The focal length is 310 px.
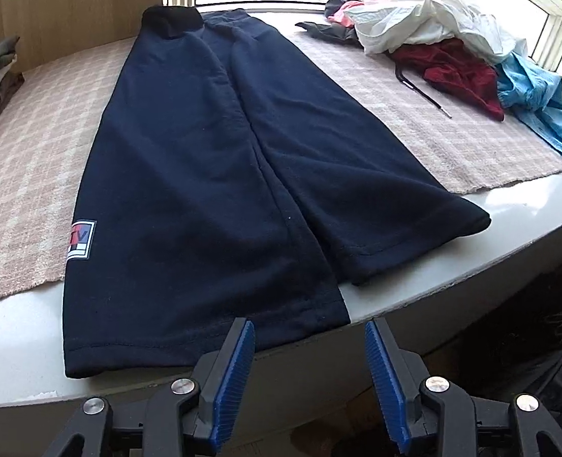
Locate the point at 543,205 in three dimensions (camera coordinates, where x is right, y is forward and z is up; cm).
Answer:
(27.3, 24.2, 2.9)

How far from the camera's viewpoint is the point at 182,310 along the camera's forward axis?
0.148 metres

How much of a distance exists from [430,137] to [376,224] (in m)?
0.158

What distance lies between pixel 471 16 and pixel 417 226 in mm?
514

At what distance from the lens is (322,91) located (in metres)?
0.313

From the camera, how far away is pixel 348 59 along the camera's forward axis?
417 millimetres

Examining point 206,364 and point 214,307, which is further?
point 214,307

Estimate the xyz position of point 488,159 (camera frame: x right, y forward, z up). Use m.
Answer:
(0.220, 0.276, 0.077)

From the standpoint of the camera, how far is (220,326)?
0.477 ft

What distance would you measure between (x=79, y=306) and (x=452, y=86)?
0.482 metres

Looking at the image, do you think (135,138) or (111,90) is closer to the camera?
(135,138)

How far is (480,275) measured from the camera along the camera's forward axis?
19.3 centimetres

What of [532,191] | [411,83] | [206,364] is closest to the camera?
[206,364]

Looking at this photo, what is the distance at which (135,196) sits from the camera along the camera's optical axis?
0.633 ft

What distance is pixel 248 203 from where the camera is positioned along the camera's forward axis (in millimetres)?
192

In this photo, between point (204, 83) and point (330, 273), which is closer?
point (330, 273)

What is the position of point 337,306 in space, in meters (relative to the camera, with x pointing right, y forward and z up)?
(0.029, 0.156, -0.040)

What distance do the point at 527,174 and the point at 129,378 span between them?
1.335ft

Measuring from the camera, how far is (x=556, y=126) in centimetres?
36.9

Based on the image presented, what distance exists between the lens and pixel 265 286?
15.8cm

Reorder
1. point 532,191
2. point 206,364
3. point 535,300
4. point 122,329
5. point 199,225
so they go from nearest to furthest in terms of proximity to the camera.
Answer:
point 206,364
point 122,329
point 199,225
point 532,191
point 535,300

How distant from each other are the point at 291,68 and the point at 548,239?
345mm

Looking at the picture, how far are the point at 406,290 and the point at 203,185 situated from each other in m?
0.144
